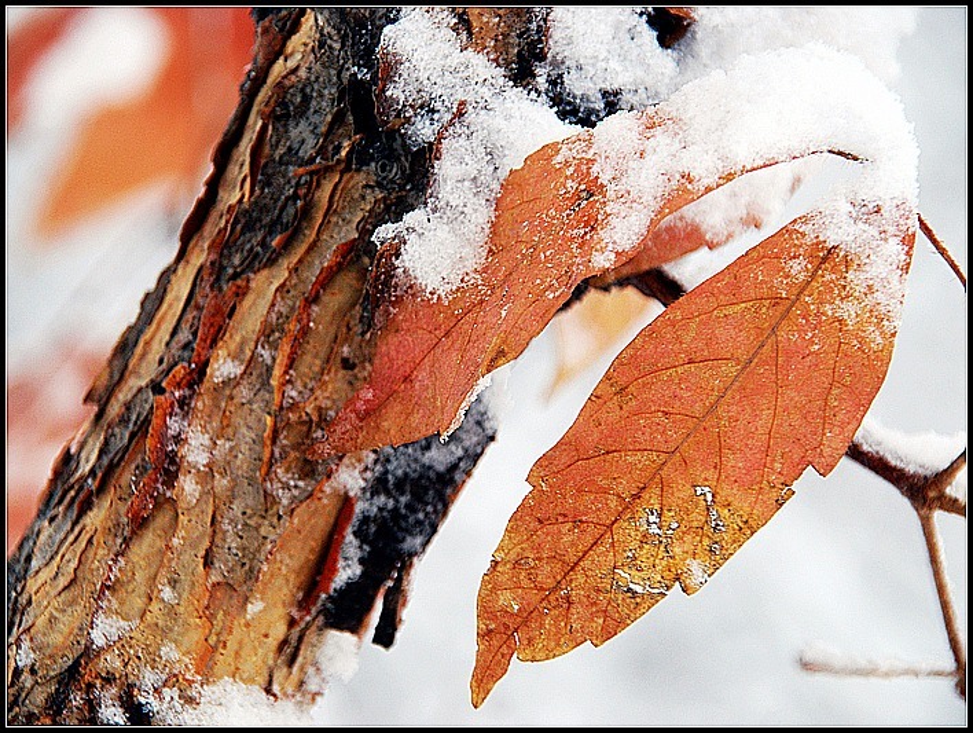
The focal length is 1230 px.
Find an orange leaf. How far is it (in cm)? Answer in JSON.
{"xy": [694, 442], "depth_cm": 16.2}
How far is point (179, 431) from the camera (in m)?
0.191
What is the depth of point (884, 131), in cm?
16.6
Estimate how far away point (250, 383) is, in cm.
19.0
